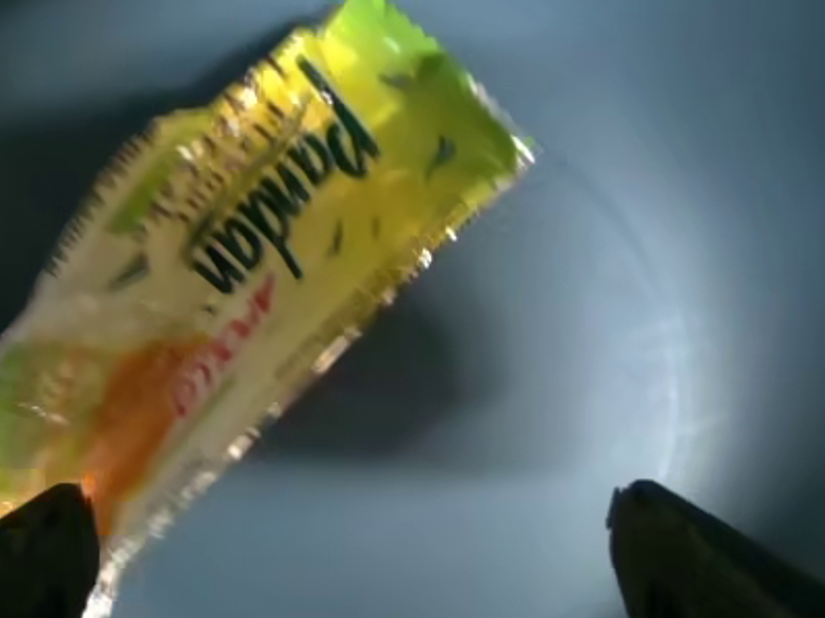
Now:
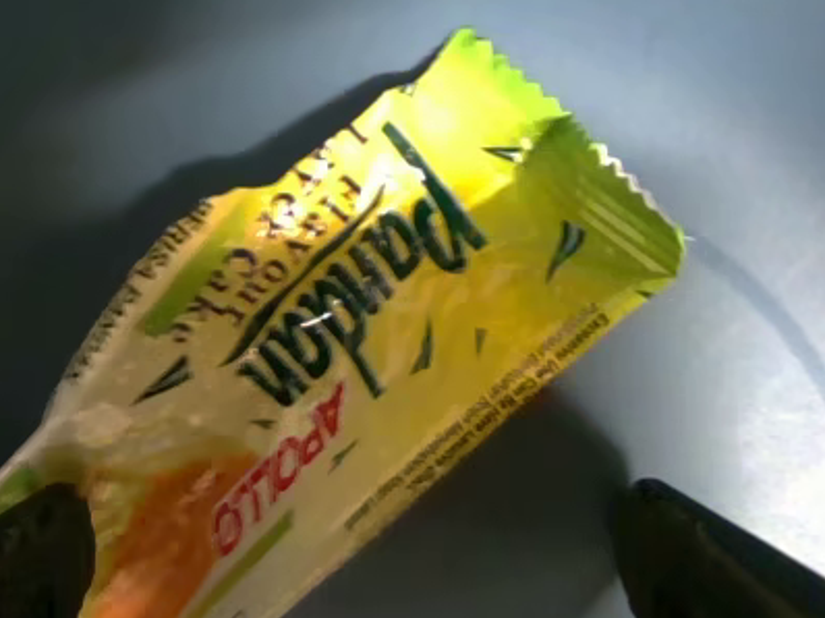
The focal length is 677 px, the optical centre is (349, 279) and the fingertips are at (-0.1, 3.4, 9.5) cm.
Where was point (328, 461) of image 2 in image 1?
[263, 334]
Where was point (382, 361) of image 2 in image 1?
[303, 253]
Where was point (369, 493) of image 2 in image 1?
[295, 351]
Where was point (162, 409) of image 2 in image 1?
[127, 298]
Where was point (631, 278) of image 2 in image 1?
[484, 174]
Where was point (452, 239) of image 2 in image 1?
[357, 153]
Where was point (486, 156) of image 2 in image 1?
[381, 86]
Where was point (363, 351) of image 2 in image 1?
[288, 246]
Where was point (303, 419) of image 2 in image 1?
[242, 304]
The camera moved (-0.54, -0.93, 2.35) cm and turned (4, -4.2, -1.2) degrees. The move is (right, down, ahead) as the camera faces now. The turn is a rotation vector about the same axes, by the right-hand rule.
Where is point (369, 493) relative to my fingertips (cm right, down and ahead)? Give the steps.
Same point in image 1: (295, 351)
Lens distortion: small
With the camera's turn undone = (295, 351) rotated by (-4, 4.2, 1.2) degrees = (342, 398)
Parallax in y = 398 - 493 = -95 px
Pixels from centre = 398 - 279 = 119 px
Depth = (focal length · move down - pixels from centre · move ahead) / parallax = (677 · (-0.93) - 119 · 2.35) / (-95) = (-629.61 - 279.65) / (-95) = -909.26 / (-95) = 9.6 cm
Right of the camera = (x - centre x) · depth / focal length = (369 - 349) · 9.6 / 677 = 0.3 cm
Down from the camera = (y - centre y) · depth / focal length = (493 - 279) · 9.6 / 677 = 3.0 cm
From the fingertips = (right, down, depth) - fingertips = (0.3, 3.0, 9.6) - (-0.1, 3.4, 9.5) = (0.4, -0.4, 0.1) cm
Is that point where the fingertips would close? yes
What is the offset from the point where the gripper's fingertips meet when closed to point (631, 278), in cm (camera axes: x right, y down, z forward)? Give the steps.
Same point in image 1: (484, 174)
Lens distortion: small
With the camera's turn undone = (484, 174) rotated by (-4, 4.2, 1.2) degrees = (537, 224)
Parallax in x = 537 - 631 = -94 px
Pixels from centre = 537 - 349 = 188 px
Depth = (focal length · move right - pixels from centre · move ahead) / parallax = (677 · (-0.54) - 188 · 2.35) / (-94) = (-365.58 - 441.8) / (-94) = -807.38 / (-94) = 8.6 cm
Right of the camera = (x - centre x) · depth / focal length = (631 - 349) · 8.6 / 677 = 3.6 cm
Down from the camera = (y - centre y) · depth / focal length = (278 - 279) · 8.6 / 677 = 0.0 cm
From the fingertips = (right, down, depth) - fingertips = (3.6, 0.0, 8.6) - (-0.1, 3.4, 9.5) = (3.7, -3.4, -0.9) cm
Is that point where the fingertips would close? no
